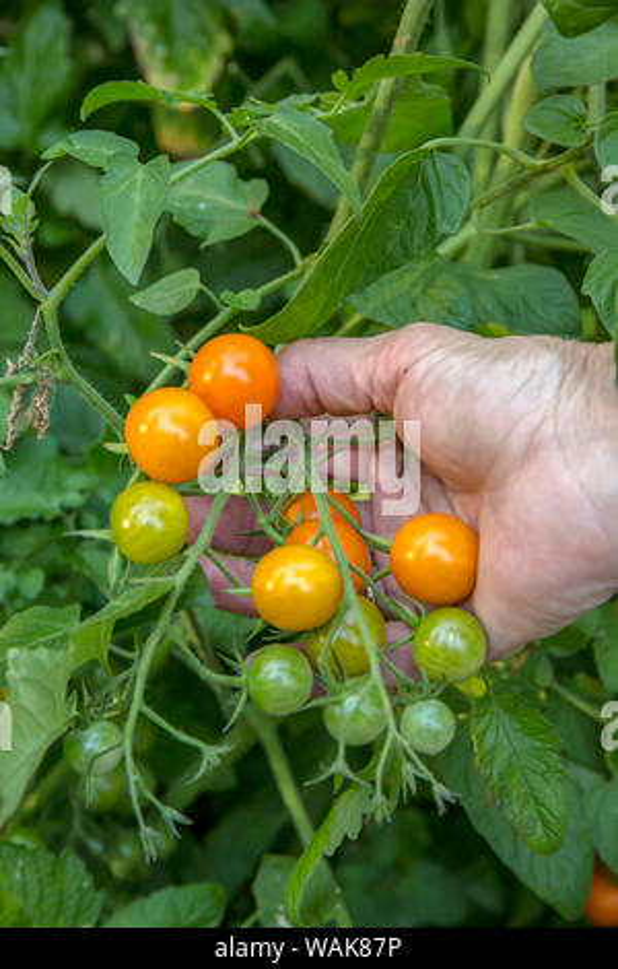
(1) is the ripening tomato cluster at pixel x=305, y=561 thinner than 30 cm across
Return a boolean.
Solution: true
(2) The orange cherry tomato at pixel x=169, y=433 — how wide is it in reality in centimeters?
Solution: 2.7 cm
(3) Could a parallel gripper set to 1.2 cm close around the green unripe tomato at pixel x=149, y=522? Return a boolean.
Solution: false
